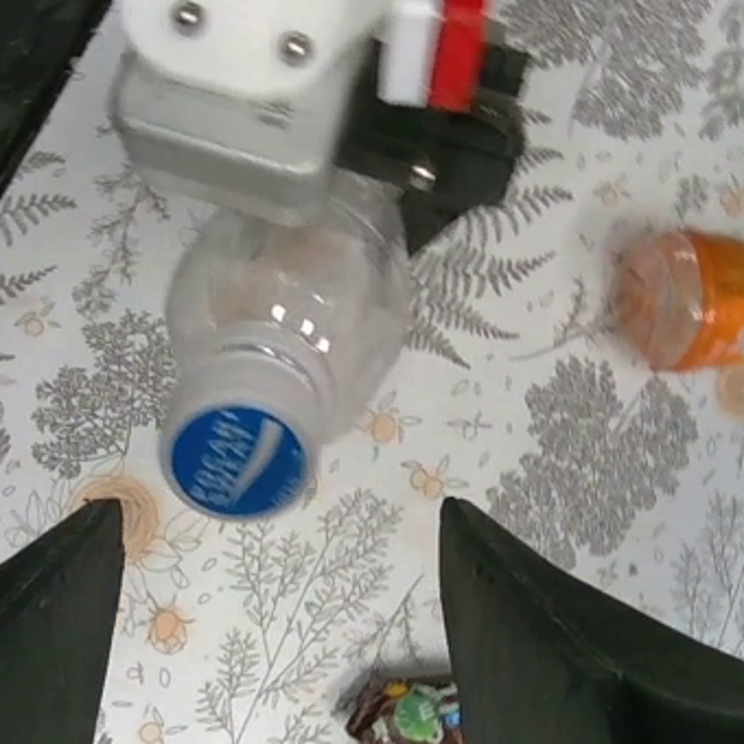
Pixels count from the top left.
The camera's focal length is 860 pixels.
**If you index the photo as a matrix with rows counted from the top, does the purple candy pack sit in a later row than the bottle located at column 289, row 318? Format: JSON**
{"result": "yes"}

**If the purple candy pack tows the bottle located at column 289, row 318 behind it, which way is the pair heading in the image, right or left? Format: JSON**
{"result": "right"}

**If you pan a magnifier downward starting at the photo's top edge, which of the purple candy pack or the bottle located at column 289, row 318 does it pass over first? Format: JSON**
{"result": "the bottle"}

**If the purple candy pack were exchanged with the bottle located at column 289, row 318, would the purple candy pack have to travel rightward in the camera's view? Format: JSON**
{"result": "no"}

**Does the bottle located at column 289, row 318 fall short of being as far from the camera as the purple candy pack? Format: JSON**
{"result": "yes"}

